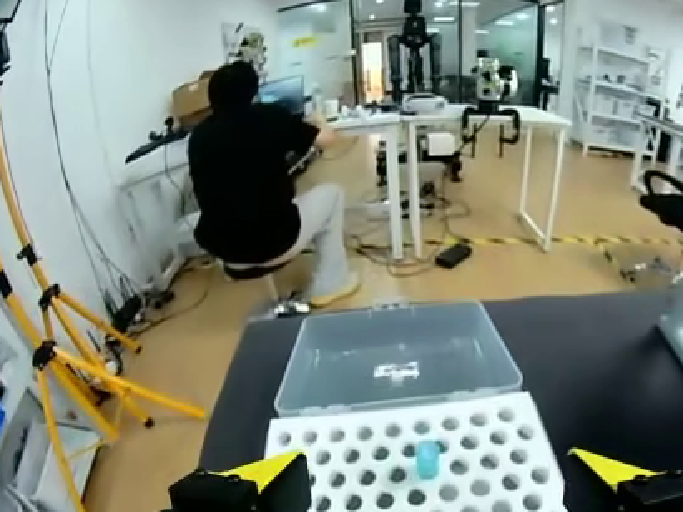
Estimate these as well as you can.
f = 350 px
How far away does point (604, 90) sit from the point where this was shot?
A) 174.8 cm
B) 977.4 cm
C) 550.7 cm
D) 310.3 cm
D
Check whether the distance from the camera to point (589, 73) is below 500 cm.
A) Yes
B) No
A
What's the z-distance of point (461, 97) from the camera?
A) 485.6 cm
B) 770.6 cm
A
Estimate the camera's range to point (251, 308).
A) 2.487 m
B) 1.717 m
B
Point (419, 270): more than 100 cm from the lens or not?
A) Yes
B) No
A
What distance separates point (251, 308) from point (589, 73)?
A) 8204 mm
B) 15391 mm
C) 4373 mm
C
